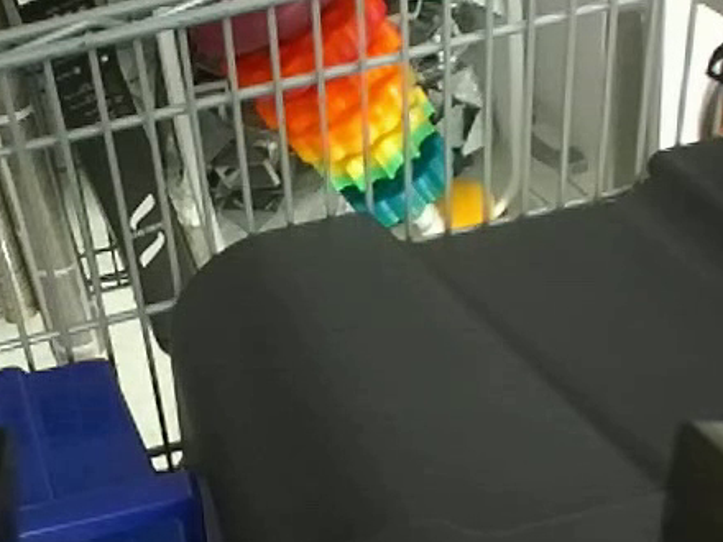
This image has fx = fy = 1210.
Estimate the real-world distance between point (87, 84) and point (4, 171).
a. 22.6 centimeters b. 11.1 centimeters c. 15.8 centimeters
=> c
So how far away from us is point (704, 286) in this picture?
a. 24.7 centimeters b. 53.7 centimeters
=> b
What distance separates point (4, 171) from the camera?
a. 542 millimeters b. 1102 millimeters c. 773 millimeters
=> b
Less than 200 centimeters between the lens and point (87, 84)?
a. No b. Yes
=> b
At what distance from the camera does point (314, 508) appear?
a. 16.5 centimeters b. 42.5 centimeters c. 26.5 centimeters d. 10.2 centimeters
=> b
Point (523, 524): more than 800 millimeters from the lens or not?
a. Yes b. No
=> b
